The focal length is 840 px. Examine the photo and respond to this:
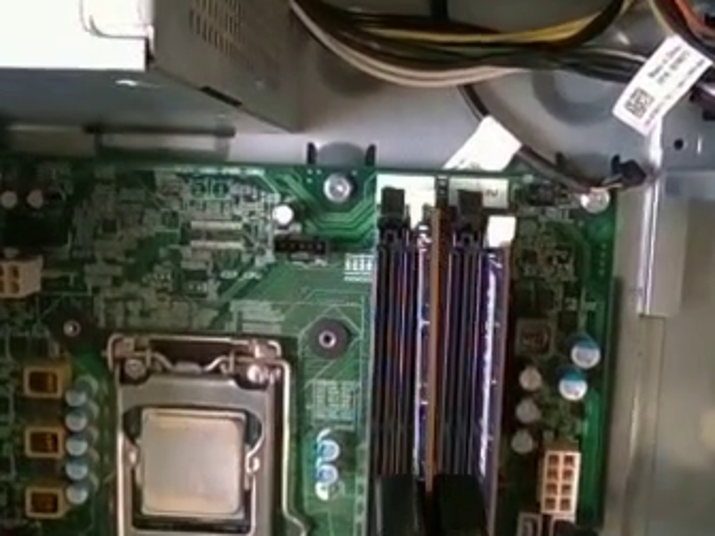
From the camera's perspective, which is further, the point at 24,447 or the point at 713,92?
the point at 24,447

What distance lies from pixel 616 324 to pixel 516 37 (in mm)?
89

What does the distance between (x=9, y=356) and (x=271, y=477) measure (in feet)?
0.279

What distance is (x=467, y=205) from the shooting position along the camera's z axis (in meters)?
0.221

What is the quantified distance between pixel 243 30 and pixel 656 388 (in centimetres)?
17.2

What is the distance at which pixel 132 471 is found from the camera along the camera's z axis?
245 mm

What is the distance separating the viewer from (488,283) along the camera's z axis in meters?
0.223

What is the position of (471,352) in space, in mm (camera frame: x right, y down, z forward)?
(31, 23, 226)

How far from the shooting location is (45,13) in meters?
0.095

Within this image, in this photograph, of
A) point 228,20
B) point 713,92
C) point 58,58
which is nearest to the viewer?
point 58,58

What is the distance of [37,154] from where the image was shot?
0.800 feet

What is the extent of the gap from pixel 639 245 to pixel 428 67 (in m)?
0.080

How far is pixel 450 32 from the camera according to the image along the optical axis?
9.12 inches

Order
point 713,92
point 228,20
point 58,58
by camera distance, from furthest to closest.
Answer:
point 713,92 → point 228,20 → point 58,58

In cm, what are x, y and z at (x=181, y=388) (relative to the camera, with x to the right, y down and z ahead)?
(-5.0, 3.5, 24.2)

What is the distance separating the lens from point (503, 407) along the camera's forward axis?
234 millimetres

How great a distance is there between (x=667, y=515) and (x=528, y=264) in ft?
0.315

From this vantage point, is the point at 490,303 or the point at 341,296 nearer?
the point at 490,303

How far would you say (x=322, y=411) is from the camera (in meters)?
0.246

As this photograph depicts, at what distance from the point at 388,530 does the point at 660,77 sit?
0.442 feet

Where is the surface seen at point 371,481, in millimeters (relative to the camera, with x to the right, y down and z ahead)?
(4, 62, 243)

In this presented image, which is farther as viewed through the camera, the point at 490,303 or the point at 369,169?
the point at 369,169

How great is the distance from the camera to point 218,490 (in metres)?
0.245
